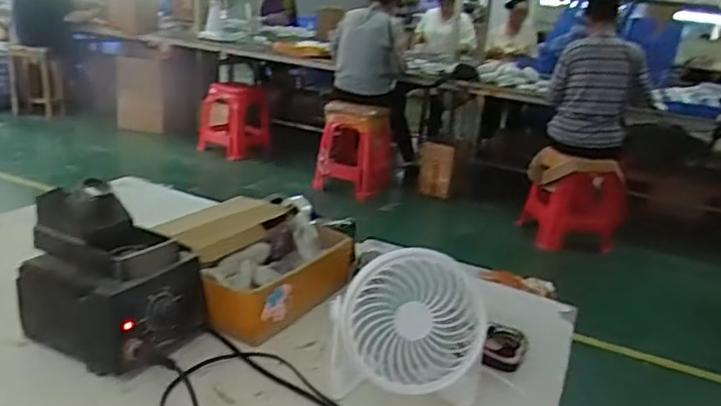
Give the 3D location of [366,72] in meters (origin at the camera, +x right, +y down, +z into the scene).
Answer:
(0.026, -0.558, 2.465)

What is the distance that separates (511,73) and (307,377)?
2.013 metres

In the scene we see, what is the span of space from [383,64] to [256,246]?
1.915 metres

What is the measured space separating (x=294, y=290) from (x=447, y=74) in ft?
6.634

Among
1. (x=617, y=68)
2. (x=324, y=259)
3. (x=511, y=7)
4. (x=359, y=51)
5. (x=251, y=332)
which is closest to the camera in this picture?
(x=251, y=332)

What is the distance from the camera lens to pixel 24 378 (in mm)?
528

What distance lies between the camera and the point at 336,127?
107.71 inches

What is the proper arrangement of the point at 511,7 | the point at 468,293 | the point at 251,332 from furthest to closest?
the point at 511,7 → the point at 251,332 → the point at 468,293

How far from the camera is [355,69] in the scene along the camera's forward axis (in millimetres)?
2504

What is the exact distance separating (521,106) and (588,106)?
883 millimetres

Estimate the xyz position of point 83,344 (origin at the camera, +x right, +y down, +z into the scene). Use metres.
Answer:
(-0.252, 0.129, 0.525)

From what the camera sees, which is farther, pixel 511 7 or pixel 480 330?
pixel 511 7

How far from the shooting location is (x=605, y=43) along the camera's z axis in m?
1.793

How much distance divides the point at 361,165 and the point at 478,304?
7.205 ft

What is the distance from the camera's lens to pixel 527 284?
821 mm

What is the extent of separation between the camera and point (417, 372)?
518mm

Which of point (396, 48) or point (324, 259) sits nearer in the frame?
point (324, 259)

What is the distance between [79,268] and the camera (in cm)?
53.8

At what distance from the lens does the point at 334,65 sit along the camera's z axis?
2618 millimetres

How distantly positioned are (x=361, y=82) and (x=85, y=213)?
202.3cm

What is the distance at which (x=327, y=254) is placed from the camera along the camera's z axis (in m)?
0.689

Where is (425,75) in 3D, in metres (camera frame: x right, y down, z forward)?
(0.293, -0.572, 2.592)

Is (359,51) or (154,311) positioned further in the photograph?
(359,51)
